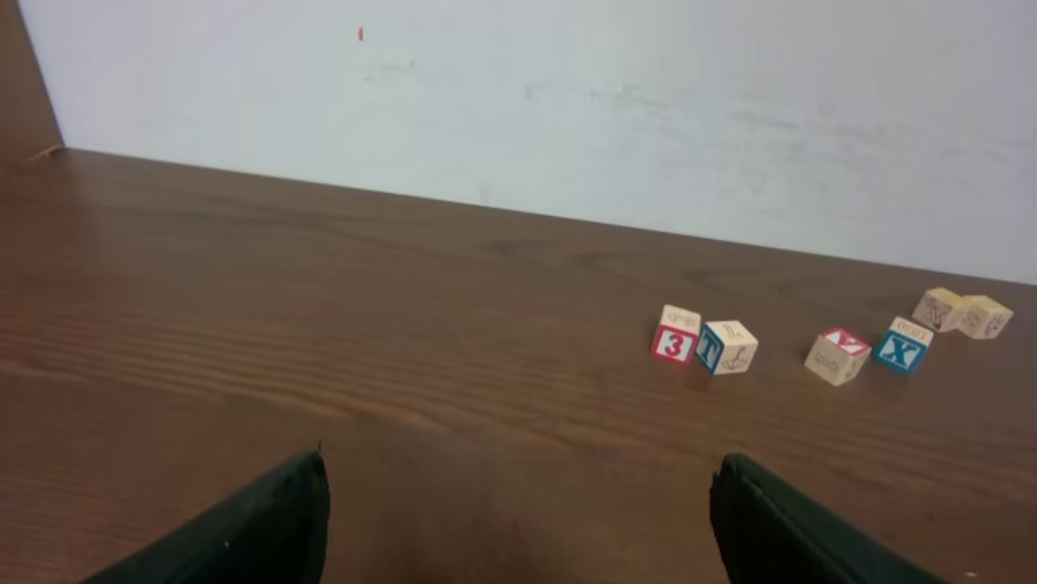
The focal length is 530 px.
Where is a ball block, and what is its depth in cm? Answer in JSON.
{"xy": [678, 330], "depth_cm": 39.0}
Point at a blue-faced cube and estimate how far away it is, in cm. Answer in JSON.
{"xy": [909, 338], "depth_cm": 41.6}
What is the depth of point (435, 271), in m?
0.472
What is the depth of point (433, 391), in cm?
34.5
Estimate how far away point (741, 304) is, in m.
0.492
